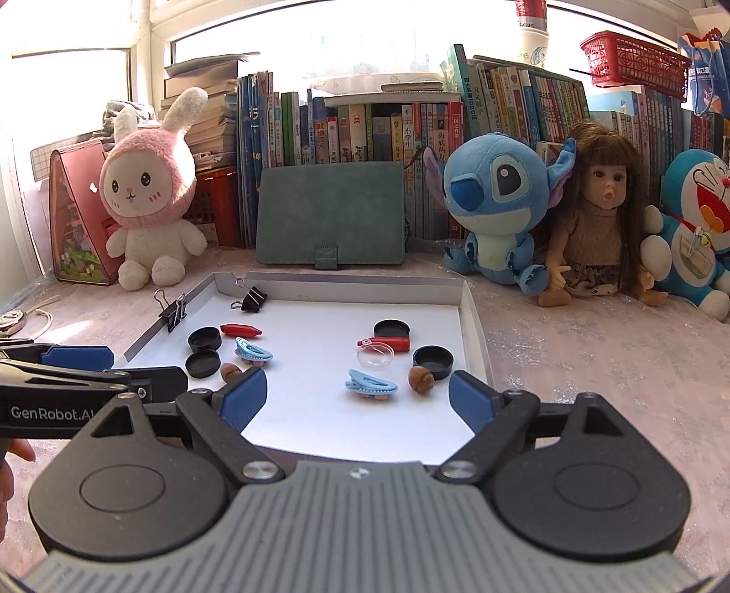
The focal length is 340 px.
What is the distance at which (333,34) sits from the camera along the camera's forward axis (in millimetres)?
614

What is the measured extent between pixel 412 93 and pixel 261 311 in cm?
36.7

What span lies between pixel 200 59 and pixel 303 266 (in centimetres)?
40.7

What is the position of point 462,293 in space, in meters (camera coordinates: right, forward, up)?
(0.108, 0.351, -0.003)

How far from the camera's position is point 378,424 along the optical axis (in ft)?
0.75

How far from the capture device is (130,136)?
36.7 cm

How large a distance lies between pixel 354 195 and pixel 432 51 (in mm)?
440

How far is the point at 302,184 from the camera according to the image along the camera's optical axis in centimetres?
47.4

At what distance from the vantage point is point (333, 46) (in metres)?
0.63

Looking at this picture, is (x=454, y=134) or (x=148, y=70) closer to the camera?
(x=454, y=134)

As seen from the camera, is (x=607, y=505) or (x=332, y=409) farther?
(x=332, y=409)

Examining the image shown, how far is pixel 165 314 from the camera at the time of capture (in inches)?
12.00

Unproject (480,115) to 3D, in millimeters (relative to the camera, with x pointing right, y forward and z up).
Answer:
(187, 459, 274)

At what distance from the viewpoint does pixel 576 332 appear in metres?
0.31

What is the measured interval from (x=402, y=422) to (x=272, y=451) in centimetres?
9.7

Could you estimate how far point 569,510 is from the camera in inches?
1.55

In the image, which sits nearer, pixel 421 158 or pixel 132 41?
pixel 421 158
